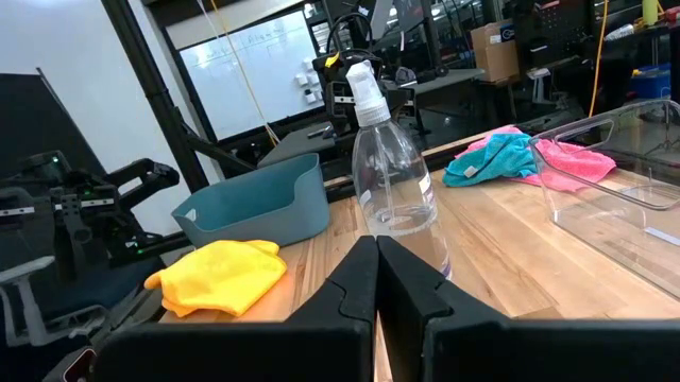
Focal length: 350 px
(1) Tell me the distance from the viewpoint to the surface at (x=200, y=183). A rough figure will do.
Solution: 30 in
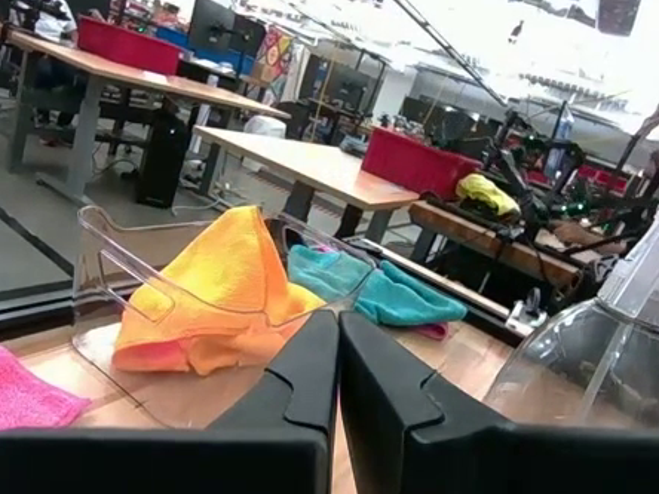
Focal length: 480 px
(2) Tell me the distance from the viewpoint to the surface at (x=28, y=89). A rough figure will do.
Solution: 110 in
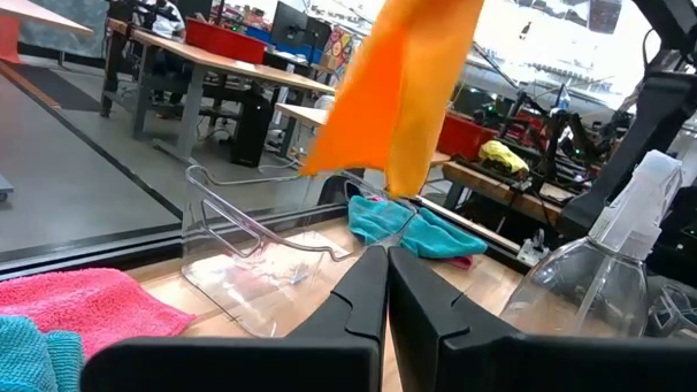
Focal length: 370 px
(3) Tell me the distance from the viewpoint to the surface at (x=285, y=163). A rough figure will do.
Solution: 148 in
